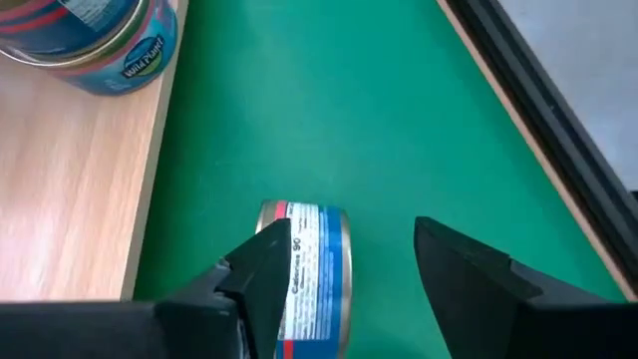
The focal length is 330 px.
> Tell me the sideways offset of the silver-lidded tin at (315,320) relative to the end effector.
My estimate is 1.2 cm to the left.
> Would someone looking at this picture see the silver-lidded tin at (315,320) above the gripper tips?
No.
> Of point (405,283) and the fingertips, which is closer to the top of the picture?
The fingertips are nearer the top of the picture than point (405,283).
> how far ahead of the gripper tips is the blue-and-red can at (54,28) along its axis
Estimated 5.5 cm.
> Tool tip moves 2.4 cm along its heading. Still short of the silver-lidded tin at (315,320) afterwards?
No.
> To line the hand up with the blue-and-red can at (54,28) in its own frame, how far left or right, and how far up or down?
It's 12.3 cm to the left and 6.8 cm up.
